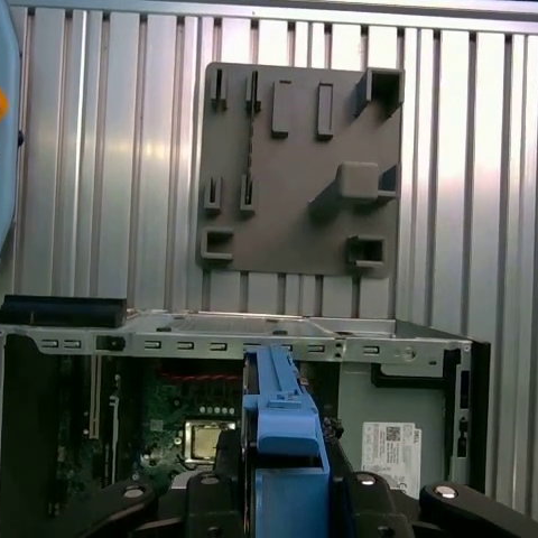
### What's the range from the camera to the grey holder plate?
Approximately 46.4 centimeters.

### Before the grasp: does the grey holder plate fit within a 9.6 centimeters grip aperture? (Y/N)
N

